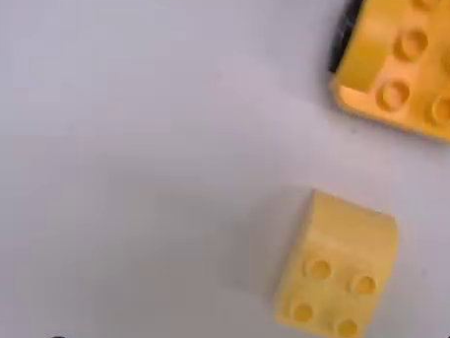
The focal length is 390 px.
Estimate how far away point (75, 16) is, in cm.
14.7
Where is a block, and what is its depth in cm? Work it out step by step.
Location: (335, 270)
Edge pixels: (315, 333), (359, 206)
Apparent span = sqrt((359 - 315)^2 + (333 - 206)^2) = 134 px
Physical span ≈ 5.0 cm
Distance from the camera = focal length * physical span / apparent span = 390 * 5.0 / 134 = 14.6 cm
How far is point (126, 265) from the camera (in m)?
0.161
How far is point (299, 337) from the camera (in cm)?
16.4
